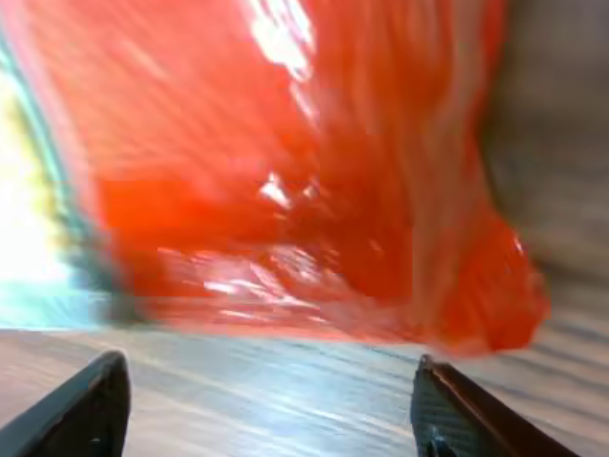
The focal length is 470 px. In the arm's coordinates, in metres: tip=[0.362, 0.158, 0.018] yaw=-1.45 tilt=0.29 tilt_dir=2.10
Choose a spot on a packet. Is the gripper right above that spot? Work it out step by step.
Packet: at (288, 154)
Where the gripper would land: (294, 303)
Gap right in the picture ~ -0.002 m
Gap up in the picture ~ 0.040 m
Picture right, in the arm's axes = (cos(yaw), sin(yaw)) = (cos(-1.45), sin(-1.45)) = (0.121, -0.993)
Picture up, in the arm's axes = (-sin(yaw), cos(yaw)) = (0.993, 0.121)
Move = gap right * picture right + gap up * picture up = -0.002 * (0.121, -0.993) + 0.040 * (0.993, 0.121) = (0.039, 0.007) m
Target = tip + move = (0.362, 0.158) + (0.039, 0.007) = (0.401, 0.165) m
Distance to move = sqrt(0.039**2 + 0.007**2) = 0.040 m
Lined up (within 0.02 m)? 0.040 >= 0.02, so no
